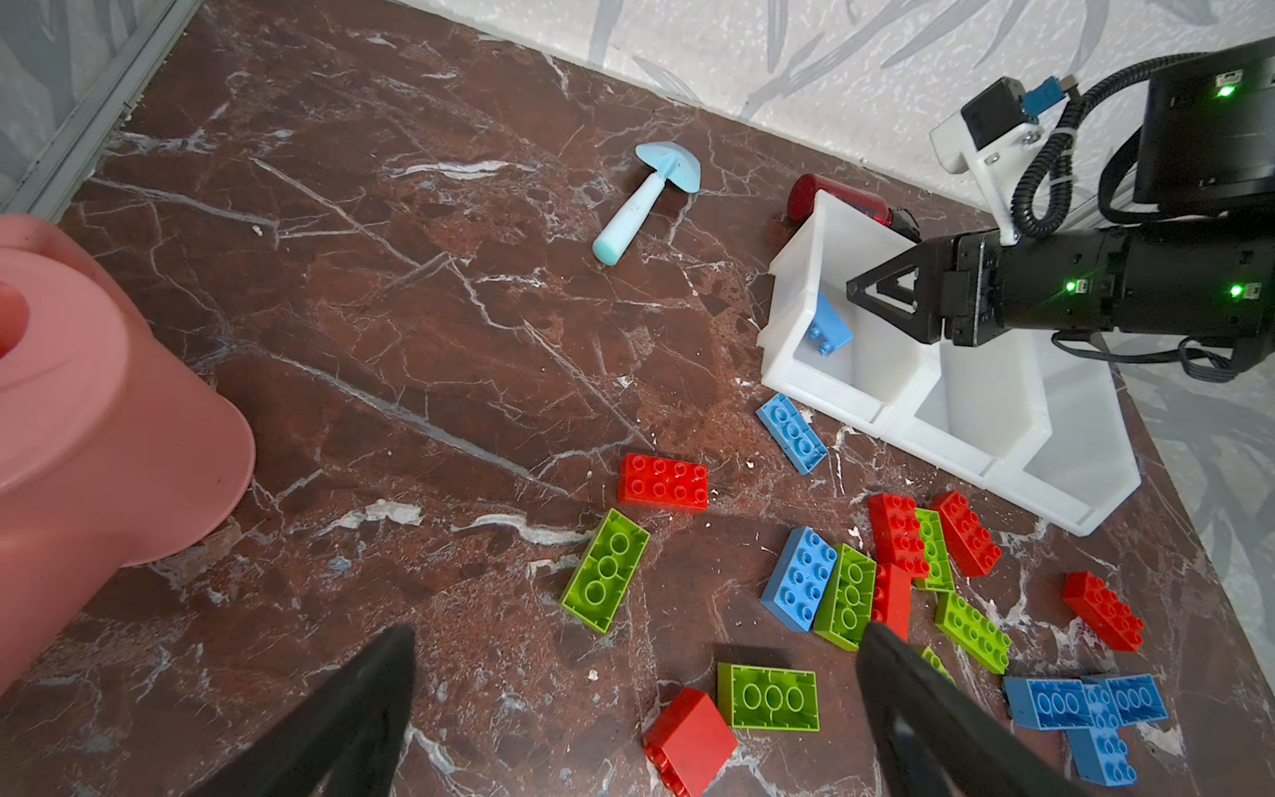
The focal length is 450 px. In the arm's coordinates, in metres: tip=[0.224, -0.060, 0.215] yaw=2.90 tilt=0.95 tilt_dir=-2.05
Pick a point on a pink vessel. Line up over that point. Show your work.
Pink vessel: pixel (103, 427)
Going straight down, the gripper lands at: (523, 637)
Gap right in the picture ≈ -0.165 m
Gap up in the picture ≈ 0.067 m
Picture right, in the arm's axes = (cos(yaw), sin(yaw)) = (cos(2.90), sin(2.90)) = (-0.971, 0.239)
Picture up, in the arm's axes = (-sin(yaw), cos(yaw)) = (-0.239, -0.971)
Move = gap right * picture right + gap up * picture up = -0.165 * (-0.971, 0.239) + 0.067 * (-0.239, -0.971) = (0.144, -0.104) m
Goal = tip + move = (0.224, -0.060) + (0.144, -0.104) = (0.368, -0.164) m
Length of the move = sqrt(0.144^2 + (-0.104)^2) = 0.178 m
Already lined up (within 0.02 m)? 0.178 >= 0.02, so no
